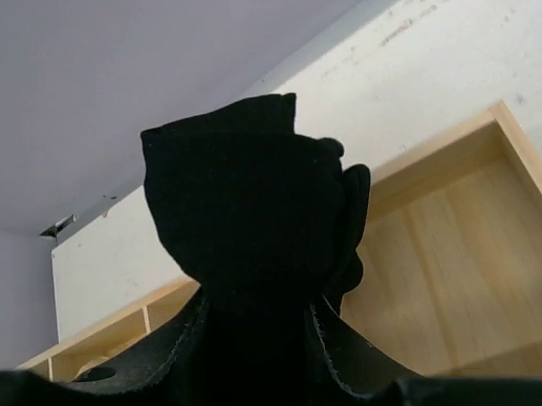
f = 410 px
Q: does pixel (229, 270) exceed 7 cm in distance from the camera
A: yes
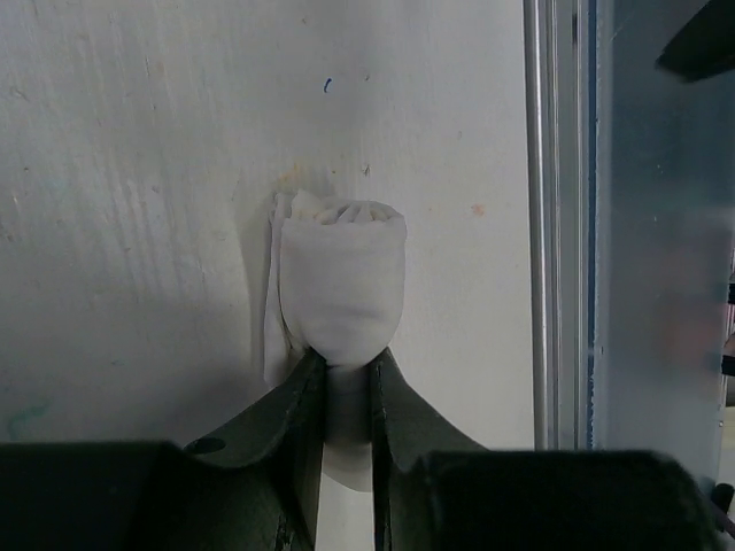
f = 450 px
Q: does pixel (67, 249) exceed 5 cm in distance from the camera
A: yes
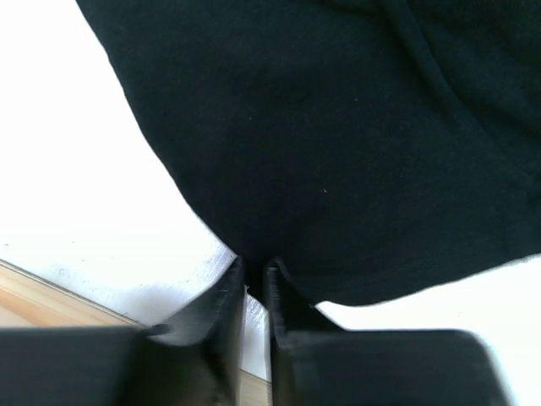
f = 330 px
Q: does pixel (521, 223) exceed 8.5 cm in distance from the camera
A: yes
